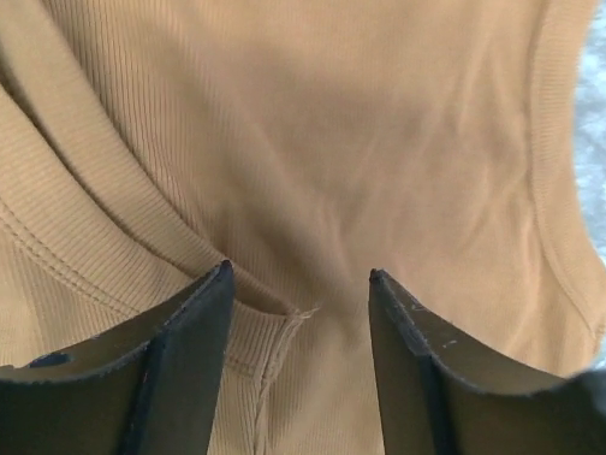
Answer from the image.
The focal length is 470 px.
3D distance between the spot at (143,184) and the spot at (28,336): 0.059 meters
distant one of the spot at (53,29), the spot at (251,402): the spot at (251,402)
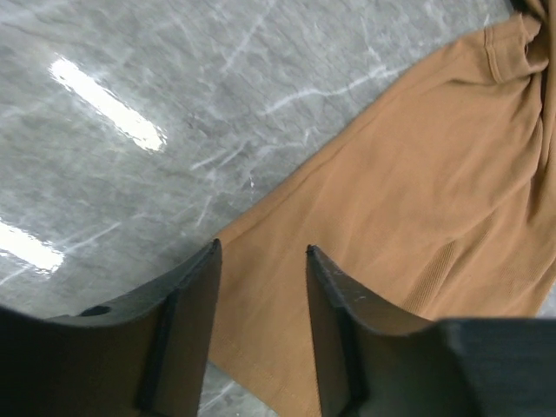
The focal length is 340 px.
3D distance between the spot at (323,292) and the spot at (432,177): 0.231 meters
distant one of the spot at (323,292), the spot at (432,89): the spot at (432,89)
